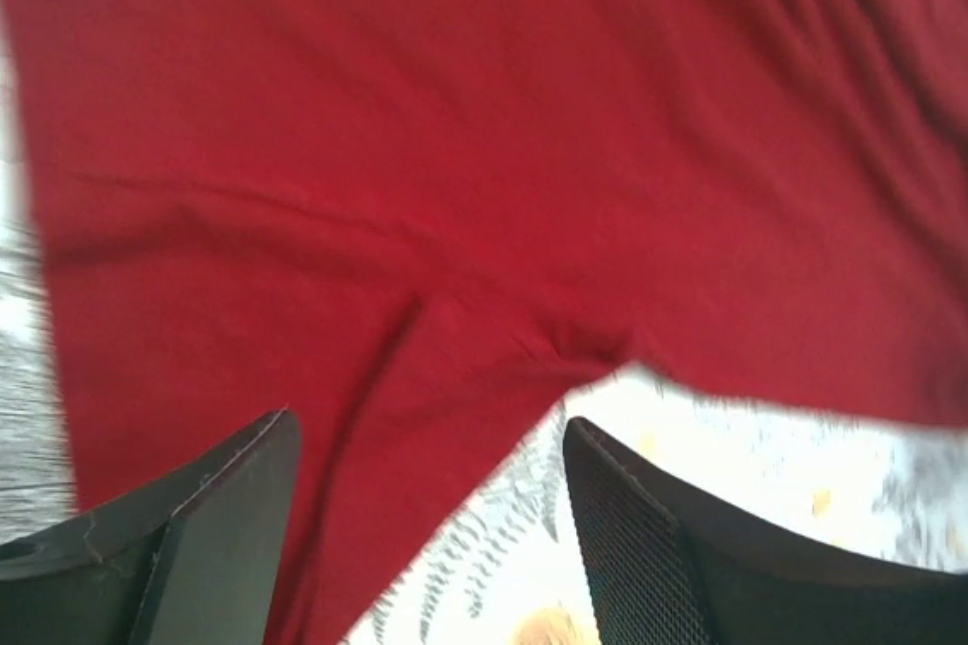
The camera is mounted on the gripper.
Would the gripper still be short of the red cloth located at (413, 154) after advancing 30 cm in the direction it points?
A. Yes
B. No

B

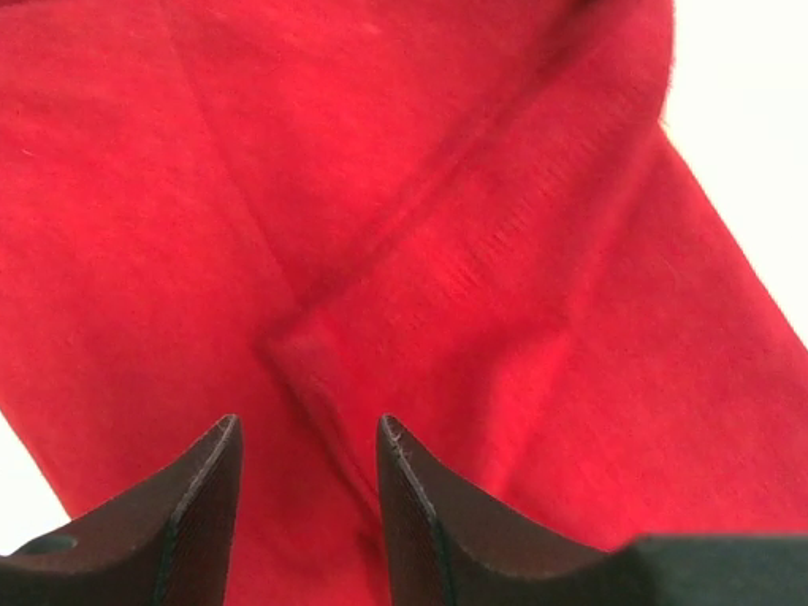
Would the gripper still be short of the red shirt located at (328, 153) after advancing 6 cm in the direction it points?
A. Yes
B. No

A

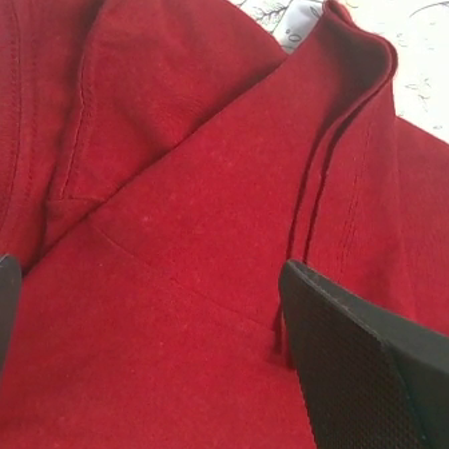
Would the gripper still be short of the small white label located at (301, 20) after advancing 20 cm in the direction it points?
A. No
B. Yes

A

